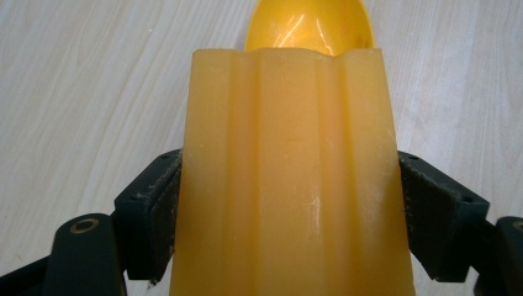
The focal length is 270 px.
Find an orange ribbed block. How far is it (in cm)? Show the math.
Pixel: (291, 230)
Edge pixels: (183, 172), (399, 172)
Size in the image = 399 − 183 = 216 px
True size ≈ 6.5 cm
Distance from the camera = focal length × true size ÷ size in the image = 270 × 6.5 ÷ 216 = 8.1 cm
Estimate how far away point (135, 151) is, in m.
0.215
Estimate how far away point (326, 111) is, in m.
0.084
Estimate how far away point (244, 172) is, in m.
0.080
